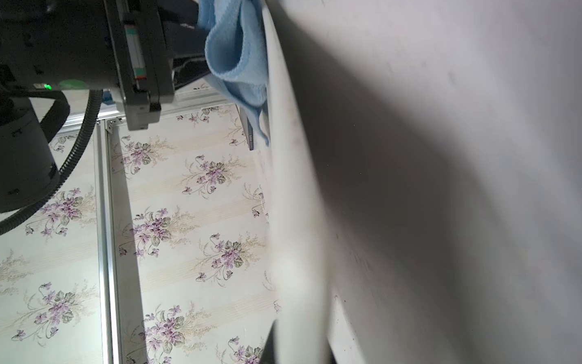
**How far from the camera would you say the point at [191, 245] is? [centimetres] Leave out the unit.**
71.5

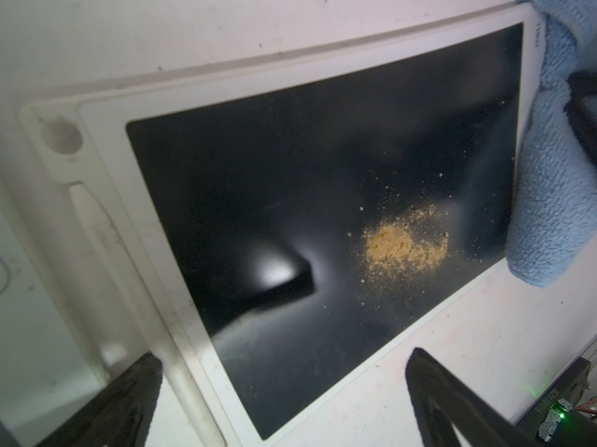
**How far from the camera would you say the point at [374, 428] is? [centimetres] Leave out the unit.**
17.1

